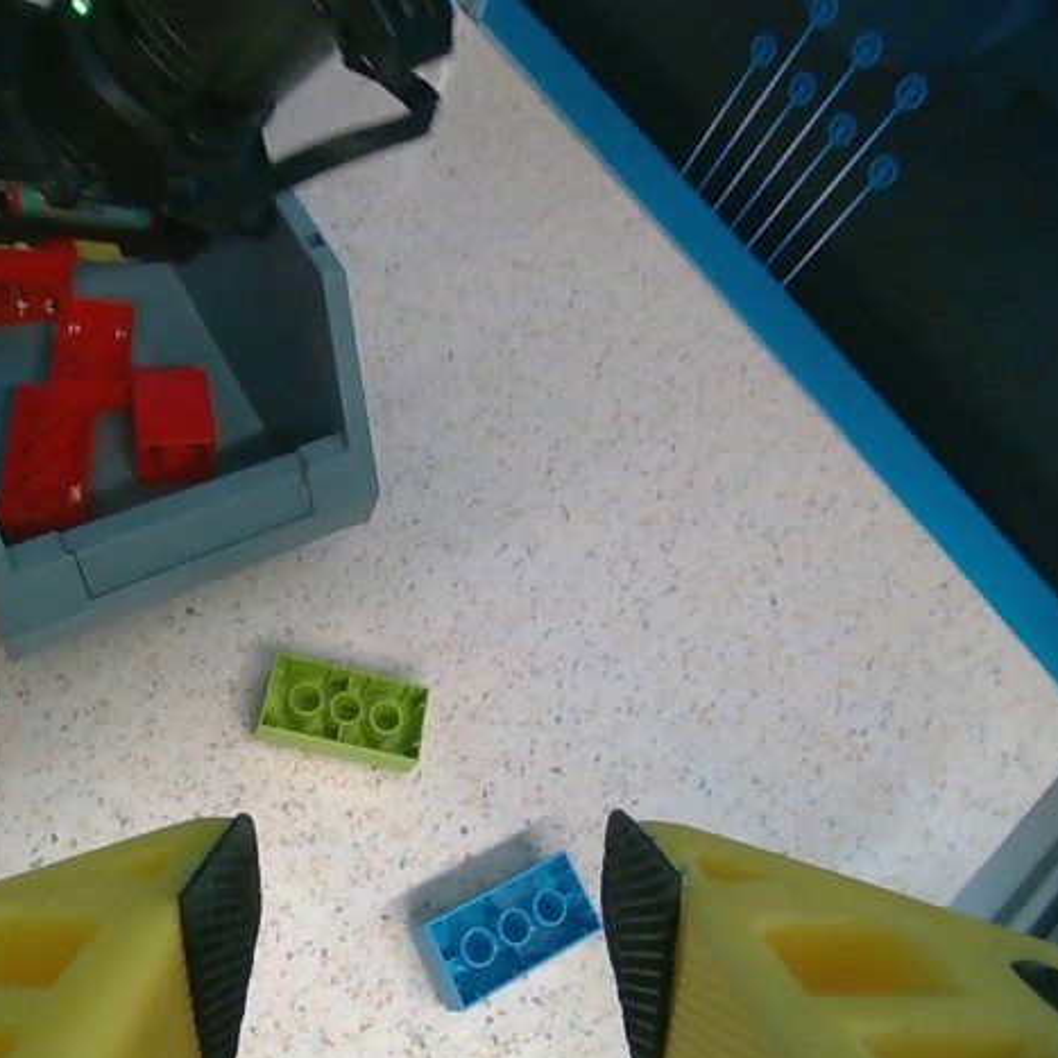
Estimate the blue lego seen at (529, 918)'s real width, not how big it looks in the image. Round it.
3 centimeters
What's nearer the camera in this picture, the blue lego seen at (529, 918) or the grey bin?
The blue lego
How long is the blue lego seen at (529, 918), measured along its longest visible side? Round it.
6 centimeters
